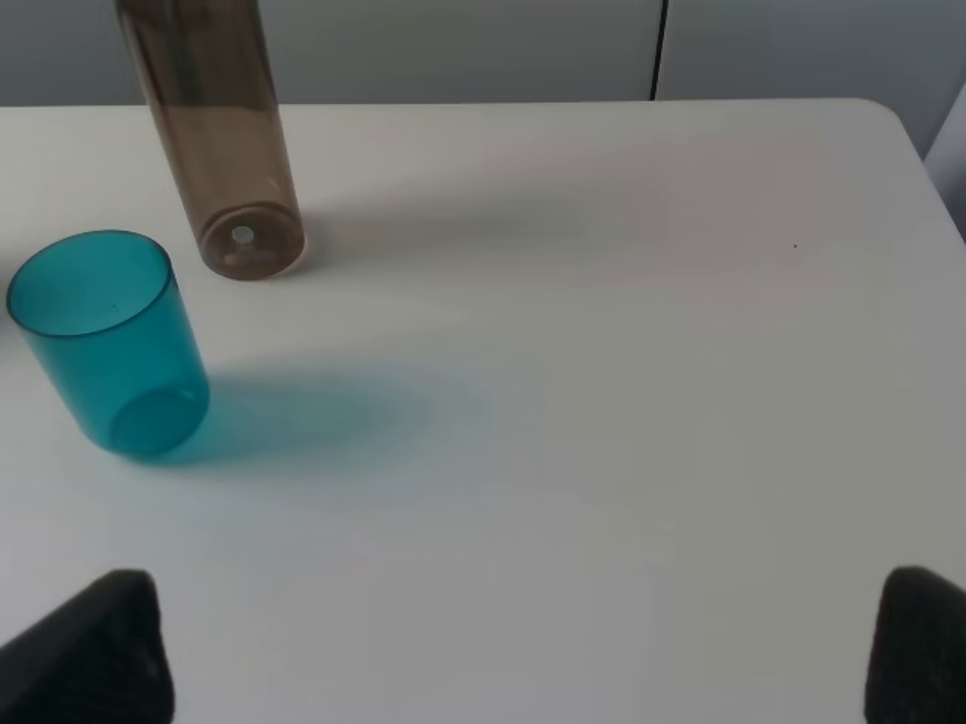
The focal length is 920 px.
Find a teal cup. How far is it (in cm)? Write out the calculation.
Location: (95, 305)
Opposite edges: (62, 241), (183, 439)
Apparent span = √((183 - 62)² + (439 - 241)²) = 232 px
Real span ≈ 10.6 cm
Distance = focal length × real span / apparent span = 920 × 10.6 / 232 = 42.0 cm
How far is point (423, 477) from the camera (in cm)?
44.0
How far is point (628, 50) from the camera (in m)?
0.731
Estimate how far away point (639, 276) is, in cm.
53.2
